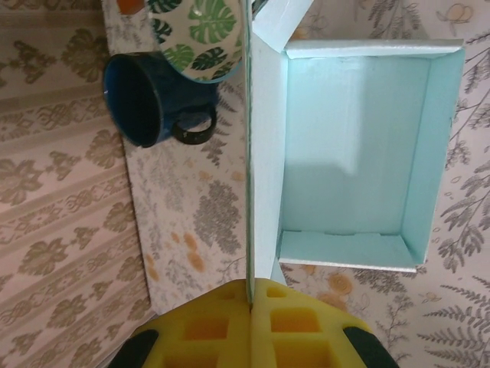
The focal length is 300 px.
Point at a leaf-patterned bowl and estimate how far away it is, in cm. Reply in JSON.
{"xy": [197, 32], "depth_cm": 28.5}
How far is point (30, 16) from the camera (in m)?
0.340
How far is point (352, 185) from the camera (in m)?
0.236
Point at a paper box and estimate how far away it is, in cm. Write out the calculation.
Position in the image: (351, 118)
Opposite edges: (352, 266), (358, 41)
Apparent span = √((358 - 352)² + (266 - 41)²) = 225 px
Real span ≈ 15.2 cm
Distance from the camera = focal length × real span / apparent span = 300 × 15.2 / 225 = 20.3 cm
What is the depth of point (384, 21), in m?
0.211
